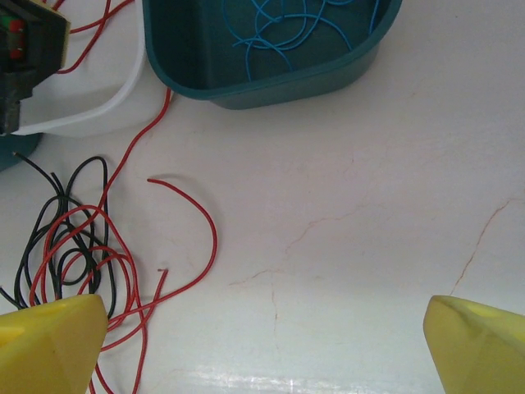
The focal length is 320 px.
Should the hand be moved left or right to match up with the teal bin near x=194, y=57?
Left

How far does the hand have to reach forward to get level with the teal bin near x=194, y=57? A rough figure will do.
About 22 cm

I want to point straight at the teal bin near x=194, y=57. In my camera view, up or down?
Up

